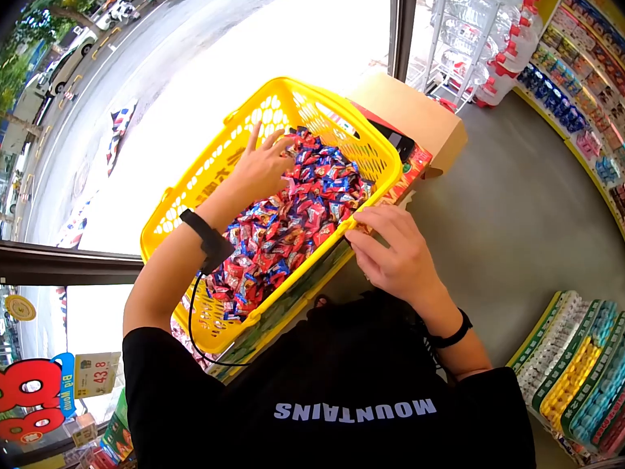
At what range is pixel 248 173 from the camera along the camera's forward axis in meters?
0.376

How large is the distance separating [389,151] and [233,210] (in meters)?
0.244

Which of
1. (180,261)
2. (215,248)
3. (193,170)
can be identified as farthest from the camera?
(193,170)

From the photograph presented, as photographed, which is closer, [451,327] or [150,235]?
[451,327]

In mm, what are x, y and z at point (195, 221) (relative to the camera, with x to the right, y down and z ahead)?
(-174, -20, 341)

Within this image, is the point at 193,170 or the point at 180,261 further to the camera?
the point at 193,170

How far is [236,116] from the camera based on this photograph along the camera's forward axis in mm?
416

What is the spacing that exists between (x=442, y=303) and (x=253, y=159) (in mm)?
366

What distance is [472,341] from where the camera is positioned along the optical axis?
0.318 metres

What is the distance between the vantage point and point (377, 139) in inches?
13.45

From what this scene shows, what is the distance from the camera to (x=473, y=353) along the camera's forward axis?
0.310 metres

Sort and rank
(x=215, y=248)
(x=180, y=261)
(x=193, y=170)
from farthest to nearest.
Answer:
(x=193, y=170)
(x=215, y=248)
(x=180, y=261)

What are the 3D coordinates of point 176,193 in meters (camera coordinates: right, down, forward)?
(-0.272, -0.084, 0.440)

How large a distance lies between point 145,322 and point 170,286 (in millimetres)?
63

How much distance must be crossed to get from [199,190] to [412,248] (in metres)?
0.430

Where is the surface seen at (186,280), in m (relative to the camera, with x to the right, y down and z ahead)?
(-0.182, 0.065, 0.320)

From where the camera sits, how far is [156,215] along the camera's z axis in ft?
1.440

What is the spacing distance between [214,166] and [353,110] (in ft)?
0.959

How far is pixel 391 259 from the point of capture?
272 millimetres

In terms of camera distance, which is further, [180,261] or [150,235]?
[150,235]

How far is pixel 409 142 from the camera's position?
0.569m

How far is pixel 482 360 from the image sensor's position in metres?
0.308

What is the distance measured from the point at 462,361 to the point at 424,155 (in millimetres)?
487
